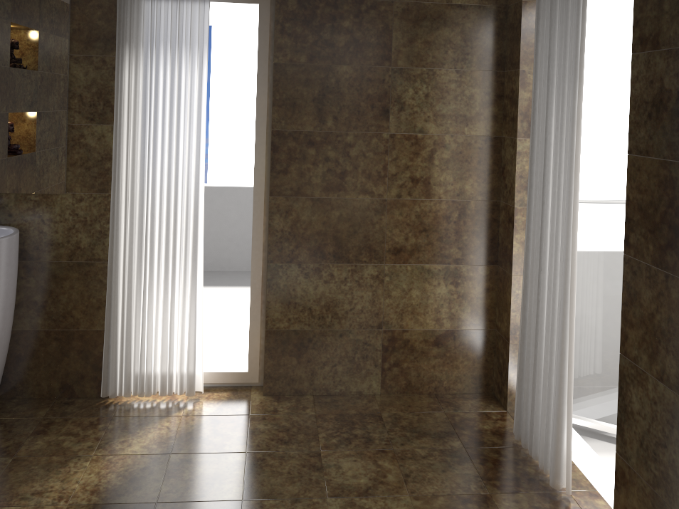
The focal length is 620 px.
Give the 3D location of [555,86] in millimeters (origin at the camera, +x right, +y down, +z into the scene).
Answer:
(956, -729, 2637)

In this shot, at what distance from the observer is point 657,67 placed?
1968 mm

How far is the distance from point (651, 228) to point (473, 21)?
5.30 feet

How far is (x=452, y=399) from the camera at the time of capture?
360 centimetres

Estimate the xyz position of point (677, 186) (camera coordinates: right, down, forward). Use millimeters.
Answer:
(1055, -213, 1938)

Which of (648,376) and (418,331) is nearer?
(648,376)

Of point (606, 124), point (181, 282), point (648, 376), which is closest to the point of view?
point (648, 376)

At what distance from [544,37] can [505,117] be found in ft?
2.15

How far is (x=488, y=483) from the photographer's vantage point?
2874 millimetres

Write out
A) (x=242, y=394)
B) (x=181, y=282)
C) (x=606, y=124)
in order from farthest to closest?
(x=242, y=394), (x=181, y=282), (x=606, y=124)

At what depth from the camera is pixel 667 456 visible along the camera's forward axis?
2.13 m

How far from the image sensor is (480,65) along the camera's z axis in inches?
127

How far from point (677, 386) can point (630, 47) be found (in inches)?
65.4

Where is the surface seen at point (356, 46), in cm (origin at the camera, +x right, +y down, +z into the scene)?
(9, -109, 314)

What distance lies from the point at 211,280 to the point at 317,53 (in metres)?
3.02

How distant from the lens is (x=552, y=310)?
2.76 m

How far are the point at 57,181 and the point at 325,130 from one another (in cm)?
141

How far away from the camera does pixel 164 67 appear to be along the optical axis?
3041mm

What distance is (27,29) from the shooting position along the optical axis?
9.65 ft

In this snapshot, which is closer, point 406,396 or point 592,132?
point 592,132

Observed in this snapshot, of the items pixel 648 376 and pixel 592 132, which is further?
pixel 592 132

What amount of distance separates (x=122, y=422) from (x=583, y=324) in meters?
2.33

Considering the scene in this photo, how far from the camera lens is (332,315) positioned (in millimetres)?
3479
